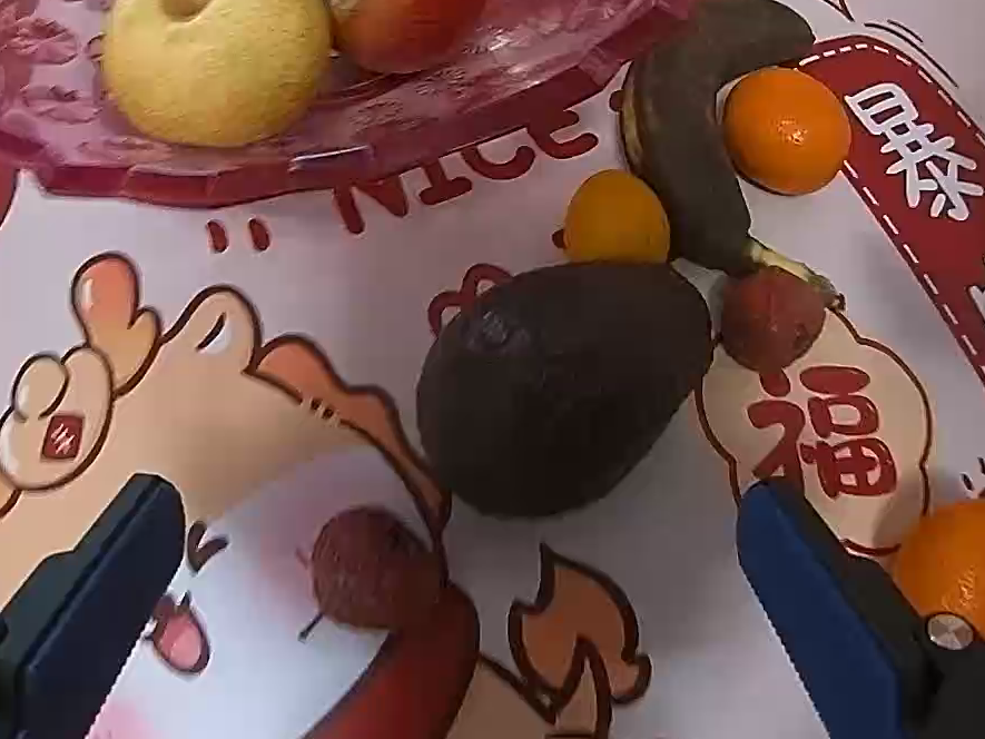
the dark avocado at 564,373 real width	74 mm
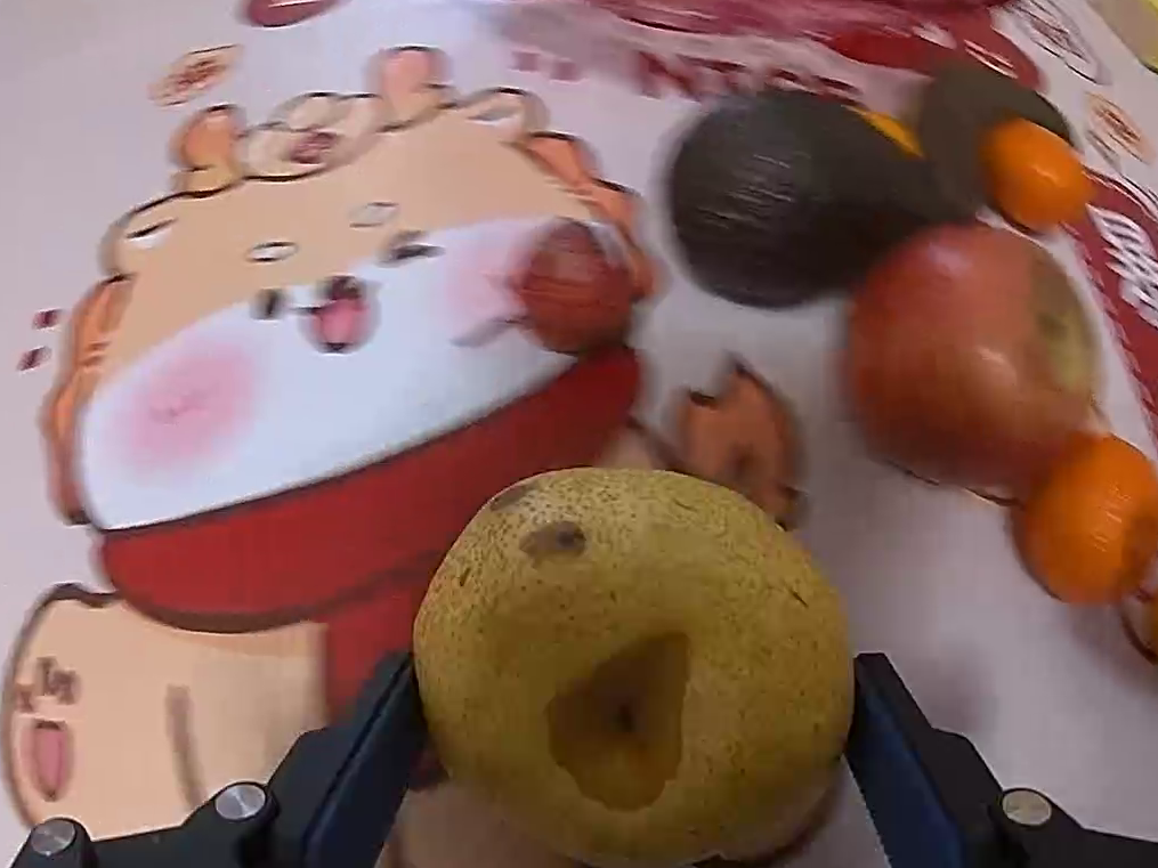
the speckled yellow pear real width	64 mm
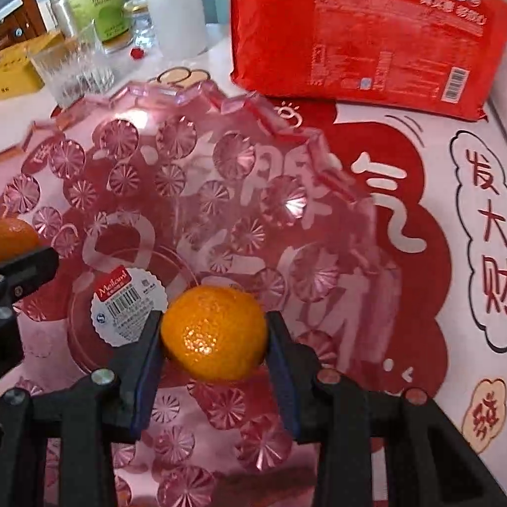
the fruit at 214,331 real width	38 mm
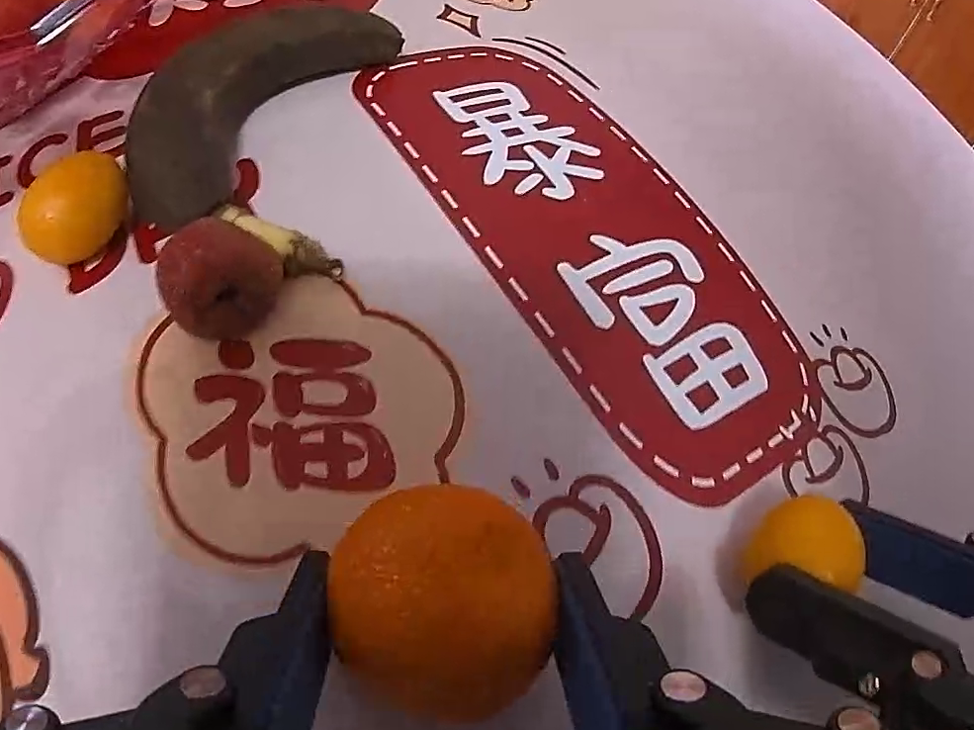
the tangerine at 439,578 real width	39 mm
